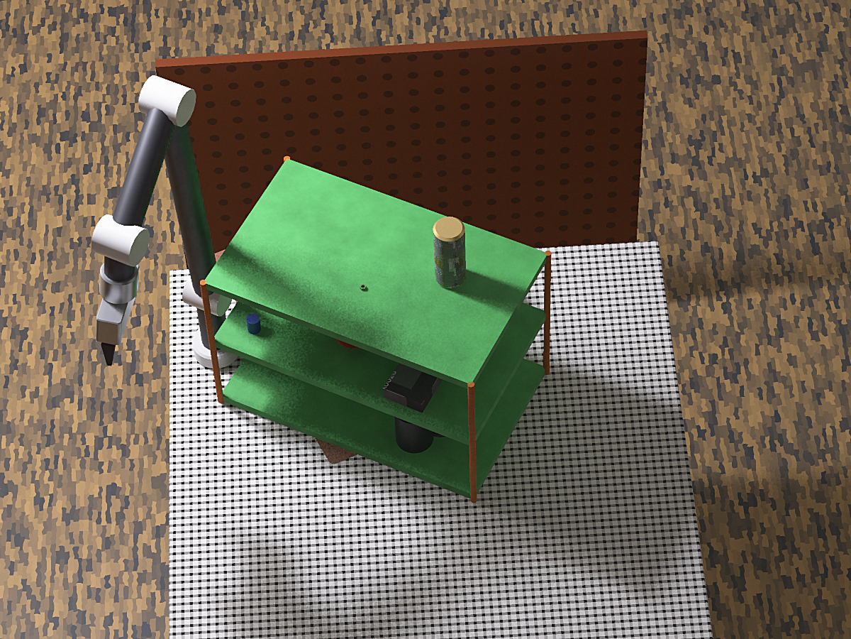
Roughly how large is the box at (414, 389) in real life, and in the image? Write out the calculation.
True span ≈ 8.0 cm
Opposite edges: (389, 379), (432, 396)
Span in pixels = √((432 - 389)² + (396 - 379)²) = 46 px
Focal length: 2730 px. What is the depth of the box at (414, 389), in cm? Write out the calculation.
Distance = focal length × true span / span in pixels = 2730 × 8.0 / 46 = 474.8 cm
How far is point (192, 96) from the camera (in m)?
4.396
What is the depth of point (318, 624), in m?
4.634
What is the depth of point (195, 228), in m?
4.648
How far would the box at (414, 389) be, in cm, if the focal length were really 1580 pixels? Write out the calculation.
Distance = focal length × true span / span in pixels = 1580 × 8.0 / 46 = 274.8 cm
